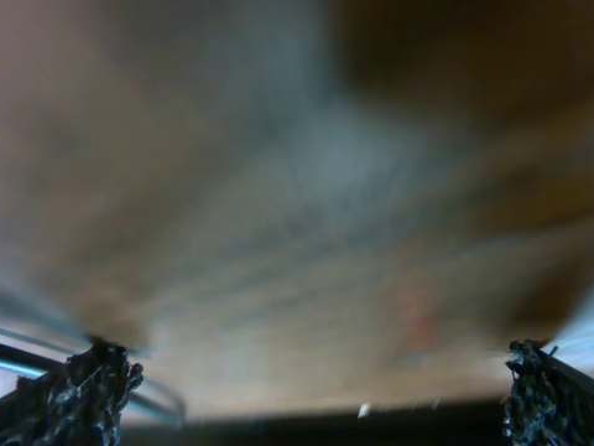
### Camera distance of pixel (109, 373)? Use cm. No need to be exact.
Approximately 9 centimetres.

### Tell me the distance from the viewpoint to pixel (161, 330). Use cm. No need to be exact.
About 9 centimetres.

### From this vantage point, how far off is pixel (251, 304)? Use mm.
Estimated at 76 millimetres.

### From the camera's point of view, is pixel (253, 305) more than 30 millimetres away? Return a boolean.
true

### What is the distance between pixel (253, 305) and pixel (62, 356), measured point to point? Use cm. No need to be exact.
My estimate is 6 centimetres.

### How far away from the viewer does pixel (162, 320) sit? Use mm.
Depth: 83 millimetres.

